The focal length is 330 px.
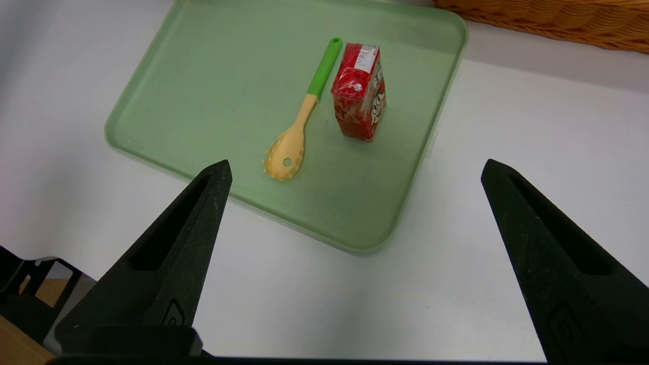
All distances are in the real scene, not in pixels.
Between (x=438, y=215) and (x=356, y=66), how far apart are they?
150mm

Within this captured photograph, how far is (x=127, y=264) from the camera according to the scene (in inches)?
2.88

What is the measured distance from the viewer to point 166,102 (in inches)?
16.23

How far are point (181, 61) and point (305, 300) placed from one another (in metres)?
0.339

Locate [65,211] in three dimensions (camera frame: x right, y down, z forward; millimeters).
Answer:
(-326, 34, 406)

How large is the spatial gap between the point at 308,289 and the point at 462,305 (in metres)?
0.136

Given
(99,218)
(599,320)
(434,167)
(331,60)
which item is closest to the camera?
(599,320)

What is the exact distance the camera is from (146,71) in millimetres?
435

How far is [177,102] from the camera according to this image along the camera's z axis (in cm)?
40.8

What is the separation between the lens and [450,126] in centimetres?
32.0

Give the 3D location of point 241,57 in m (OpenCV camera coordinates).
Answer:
(-0.105, -0.157, 0.403)

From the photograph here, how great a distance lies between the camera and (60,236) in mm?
398

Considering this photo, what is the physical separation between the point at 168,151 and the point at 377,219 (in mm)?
260

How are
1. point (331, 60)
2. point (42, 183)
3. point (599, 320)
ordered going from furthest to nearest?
point (42, 183)
point (331, 60)
point (599, 320)

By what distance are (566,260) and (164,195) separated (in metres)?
0.387

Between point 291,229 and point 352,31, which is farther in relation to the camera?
point 352,31

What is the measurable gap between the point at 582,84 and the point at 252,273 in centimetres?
36.0

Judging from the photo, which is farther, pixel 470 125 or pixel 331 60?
pixel 331 60

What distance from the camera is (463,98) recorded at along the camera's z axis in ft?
1.064

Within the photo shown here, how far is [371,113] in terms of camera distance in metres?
0.294

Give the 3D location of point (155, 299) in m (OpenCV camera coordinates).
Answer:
(-0.034, 0.023, 0.065)

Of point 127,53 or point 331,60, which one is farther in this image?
point 127,53

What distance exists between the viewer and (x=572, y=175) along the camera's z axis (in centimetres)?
28.2
